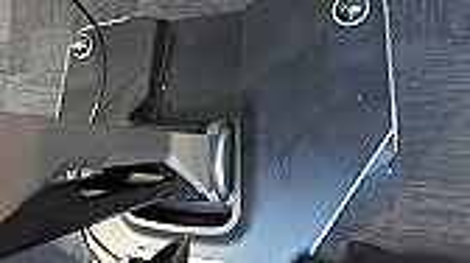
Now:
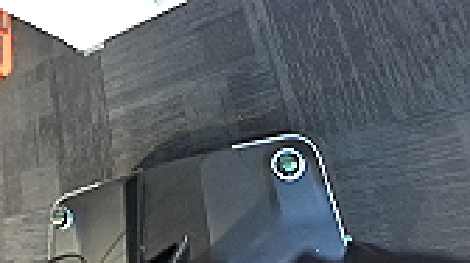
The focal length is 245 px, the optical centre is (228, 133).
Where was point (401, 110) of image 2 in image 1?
[460, 27]
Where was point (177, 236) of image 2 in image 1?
[204, 82]
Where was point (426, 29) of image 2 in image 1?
out of view
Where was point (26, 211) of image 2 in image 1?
[32, 71]
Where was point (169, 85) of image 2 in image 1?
out of view
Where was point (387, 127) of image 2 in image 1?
[438, 42]
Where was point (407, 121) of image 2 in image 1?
[462, 40]
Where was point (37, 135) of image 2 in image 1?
out of view
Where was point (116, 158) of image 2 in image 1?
hidden
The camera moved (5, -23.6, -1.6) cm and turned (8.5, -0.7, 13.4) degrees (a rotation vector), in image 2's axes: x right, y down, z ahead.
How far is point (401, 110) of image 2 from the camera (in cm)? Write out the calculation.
Match in image 1: (460, 27)
Lens distortion: small
Corrected for the turn = (460, 27) rotated by (-8.5, 0.7, -13.4) degrees = (425, 19)
Shift in y = 19 − 110 = -91 px
Pixels from centre = 19 − 133 = -114 px
Depth = (focal length × move down − pixels from centre × move ahead) ÷ shift = (245 × (-23.6) − (-114) × (-1.6)) ÷ (-91) = (-5782 − 182.4) ÷ (-91) = -5964.4 ÷ (-91) = 65.5 cm
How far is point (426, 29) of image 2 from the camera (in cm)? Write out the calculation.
Match in image 1: out of view, so can't triangulate
Depth by eye ≈ 65.1 cm
